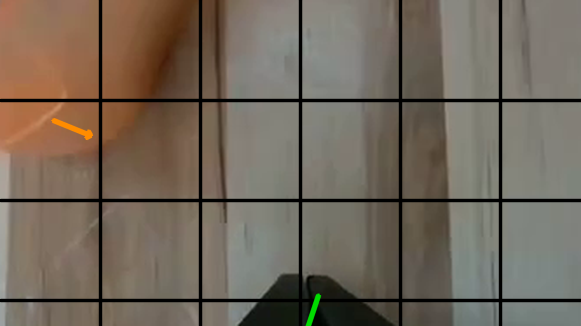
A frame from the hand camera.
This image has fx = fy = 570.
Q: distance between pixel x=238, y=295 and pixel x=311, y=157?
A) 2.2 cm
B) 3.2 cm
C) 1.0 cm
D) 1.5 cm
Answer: B
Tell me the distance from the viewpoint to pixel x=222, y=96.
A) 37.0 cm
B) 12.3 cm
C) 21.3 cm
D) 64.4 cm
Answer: B
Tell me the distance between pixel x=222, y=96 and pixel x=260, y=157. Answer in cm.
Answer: 1.6 cm
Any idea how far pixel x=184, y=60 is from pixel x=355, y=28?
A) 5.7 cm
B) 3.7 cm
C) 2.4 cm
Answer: B
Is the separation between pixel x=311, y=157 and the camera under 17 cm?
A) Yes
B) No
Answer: A
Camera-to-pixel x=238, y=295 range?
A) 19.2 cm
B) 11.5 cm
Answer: B
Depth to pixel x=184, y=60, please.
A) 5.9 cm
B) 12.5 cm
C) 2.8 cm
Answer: B
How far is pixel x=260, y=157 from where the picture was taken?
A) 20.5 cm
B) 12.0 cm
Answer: B
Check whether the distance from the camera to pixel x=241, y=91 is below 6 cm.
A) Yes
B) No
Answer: B
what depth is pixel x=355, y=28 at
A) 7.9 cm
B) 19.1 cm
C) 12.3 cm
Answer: C
